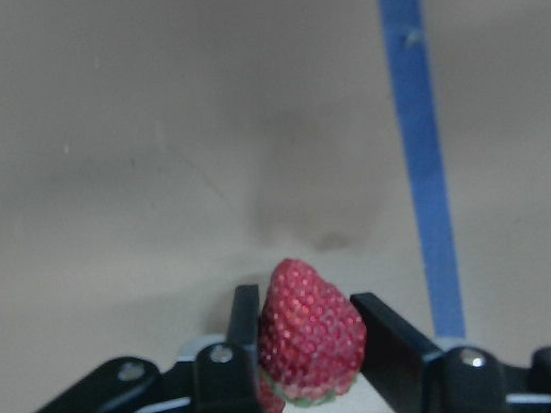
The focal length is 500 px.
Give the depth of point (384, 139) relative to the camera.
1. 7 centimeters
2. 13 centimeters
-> 2.
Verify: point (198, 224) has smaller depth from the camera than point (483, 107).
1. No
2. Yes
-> 1.
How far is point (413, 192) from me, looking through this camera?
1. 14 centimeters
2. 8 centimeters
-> 1.
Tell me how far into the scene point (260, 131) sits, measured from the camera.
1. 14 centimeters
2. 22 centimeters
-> 1.
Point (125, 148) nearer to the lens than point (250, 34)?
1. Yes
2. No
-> 2.
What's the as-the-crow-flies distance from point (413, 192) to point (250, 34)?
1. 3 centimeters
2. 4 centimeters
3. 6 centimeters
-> 3.
